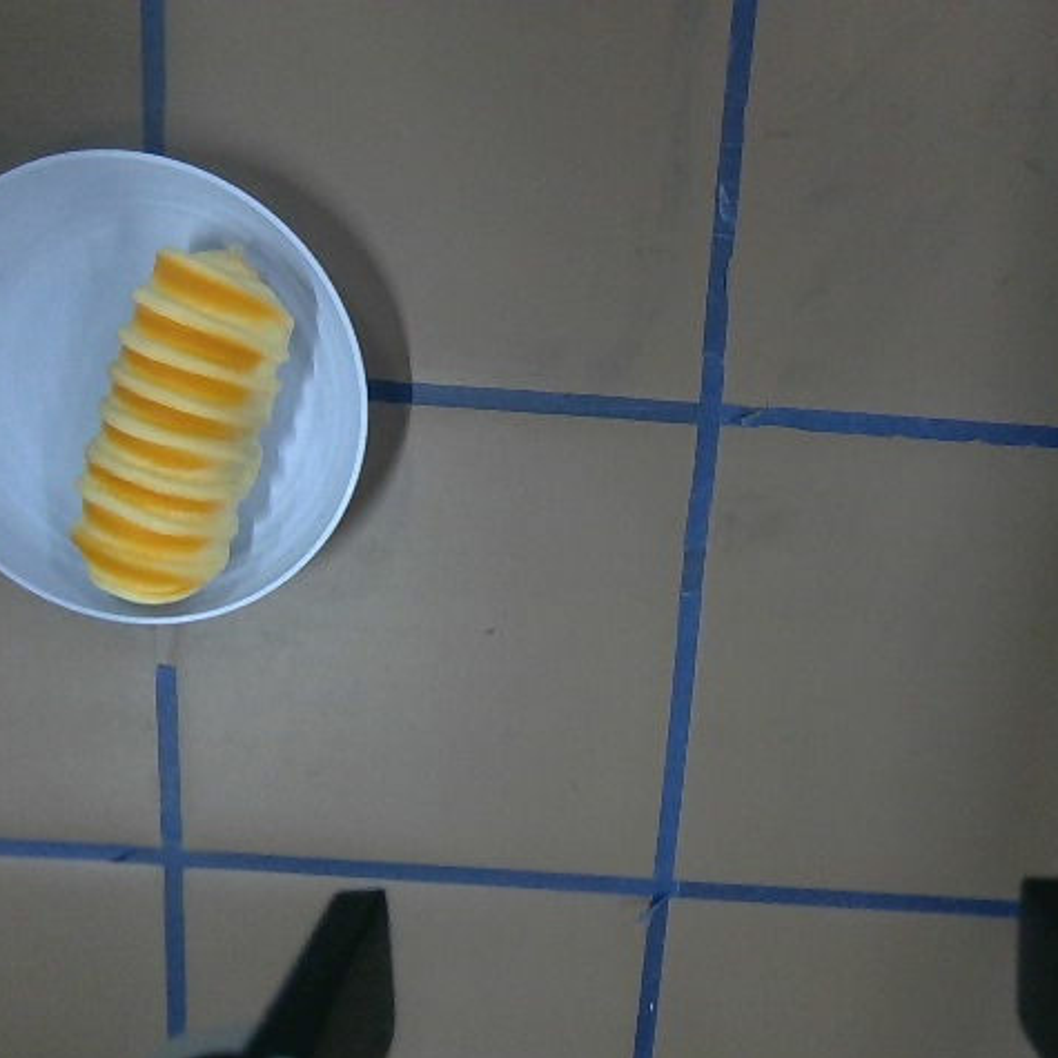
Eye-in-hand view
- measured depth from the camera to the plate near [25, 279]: 44.9cm
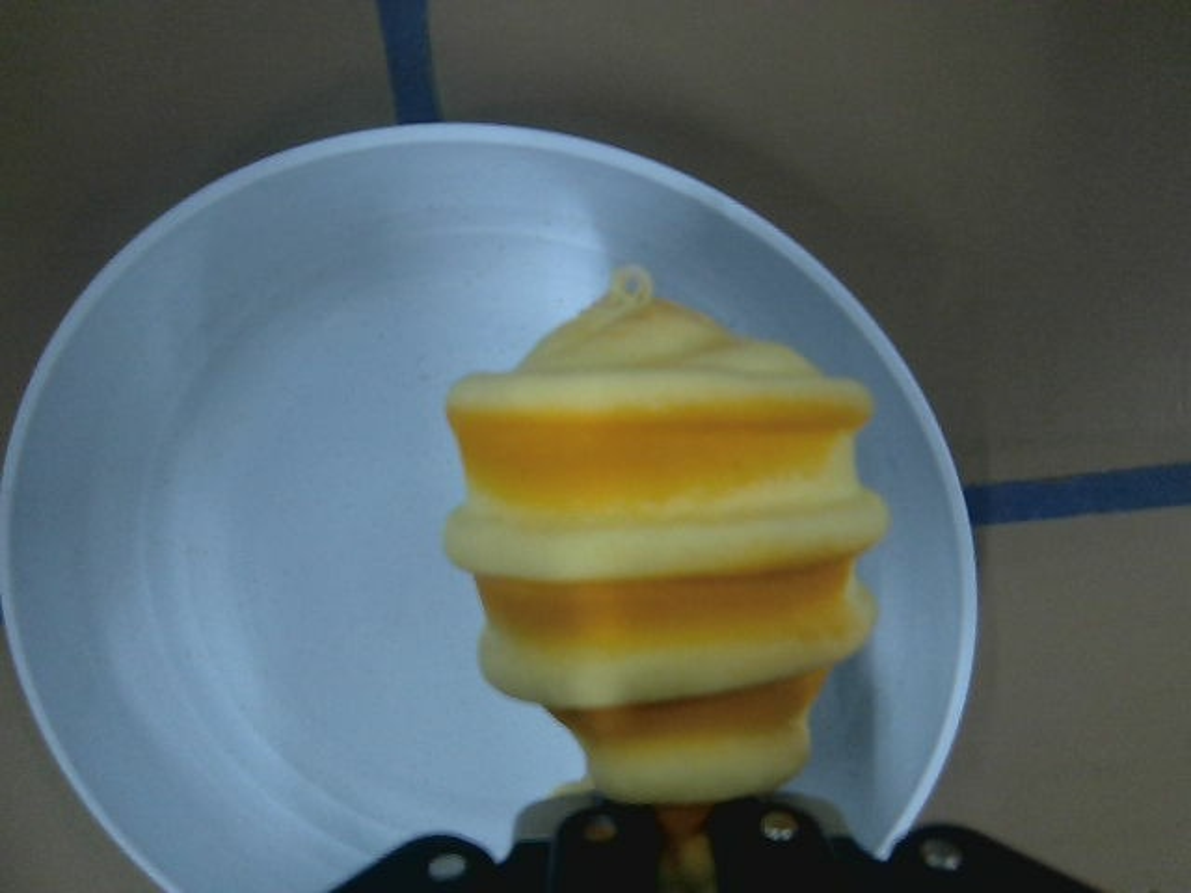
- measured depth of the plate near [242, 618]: 20.6cm
